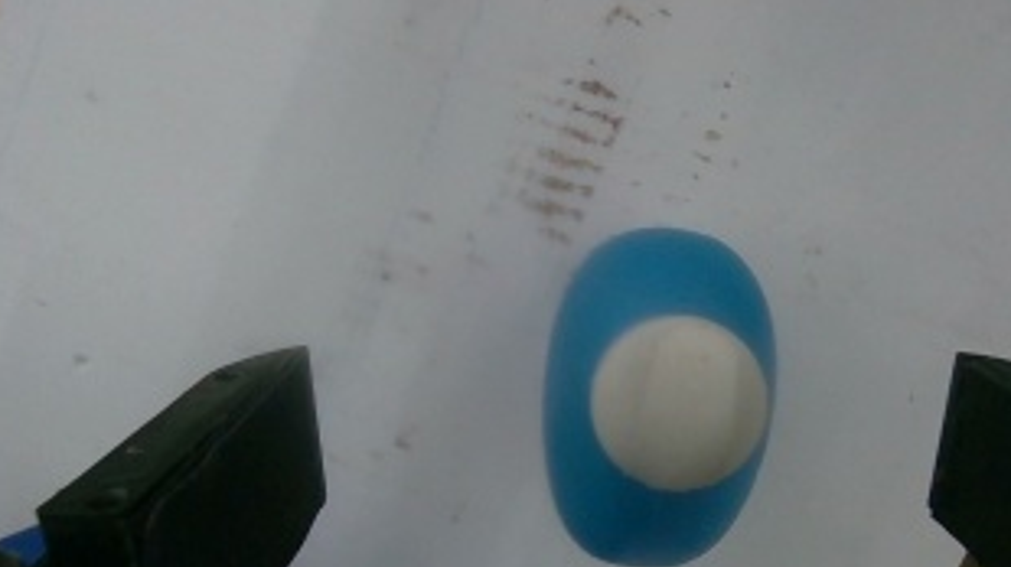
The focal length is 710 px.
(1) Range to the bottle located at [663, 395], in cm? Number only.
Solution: 12.5
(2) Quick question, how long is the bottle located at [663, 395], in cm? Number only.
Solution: 7.9
